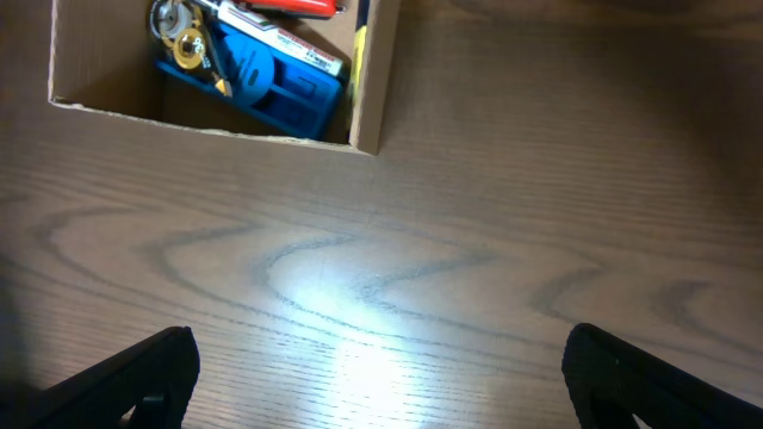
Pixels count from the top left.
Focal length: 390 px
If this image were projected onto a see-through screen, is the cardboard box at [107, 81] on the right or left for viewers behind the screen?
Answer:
right
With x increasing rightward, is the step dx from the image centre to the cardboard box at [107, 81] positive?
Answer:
no
